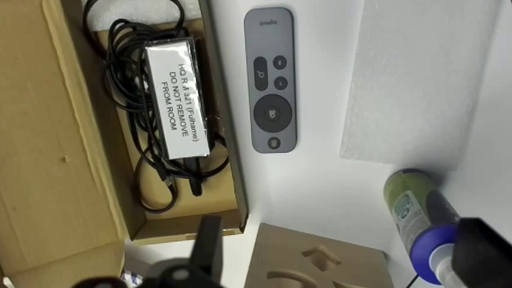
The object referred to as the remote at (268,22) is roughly 14 centimeters long.
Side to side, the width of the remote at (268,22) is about 5 centimeters.
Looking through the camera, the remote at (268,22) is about 40 centimeters away.
